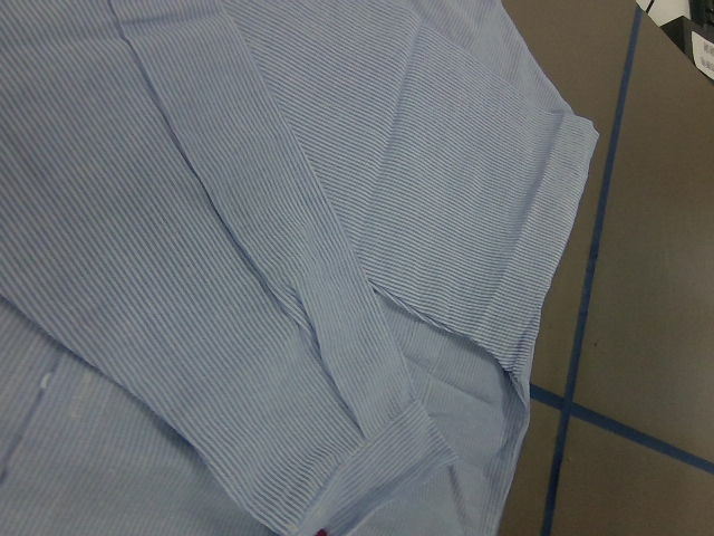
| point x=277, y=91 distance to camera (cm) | 29 |
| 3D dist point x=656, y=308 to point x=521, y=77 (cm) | 24 |
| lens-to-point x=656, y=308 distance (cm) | 47 |
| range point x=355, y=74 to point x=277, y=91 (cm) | 6 |
